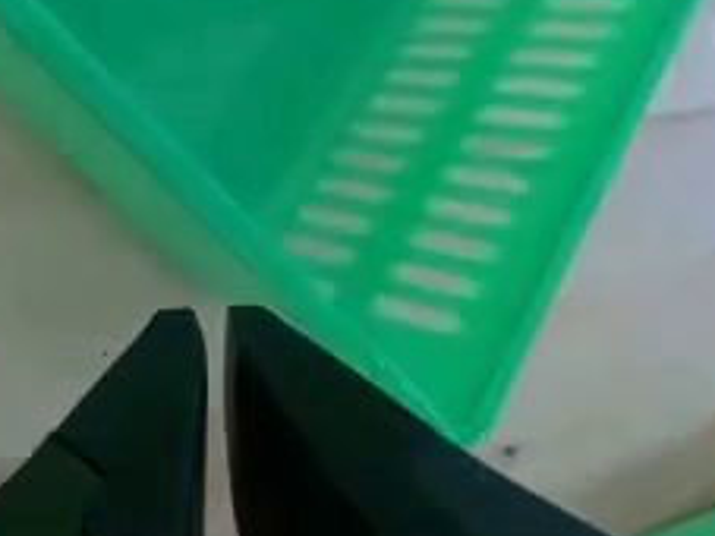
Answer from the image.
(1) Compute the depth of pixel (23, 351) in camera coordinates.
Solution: around 16.8 centimeters
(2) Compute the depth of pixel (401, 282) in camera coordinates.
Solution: around 18.1 centimeters
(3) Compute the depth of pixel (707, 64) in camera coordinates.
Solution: around 31.7 centimeters
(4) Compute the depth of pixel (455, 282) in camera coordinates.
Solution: around 17.6 centimeters
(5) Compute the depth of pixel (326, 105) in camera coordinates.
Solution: around 21.0 centimeters
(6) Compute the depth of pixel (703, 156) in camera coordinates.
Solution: around 32.1 centimeters
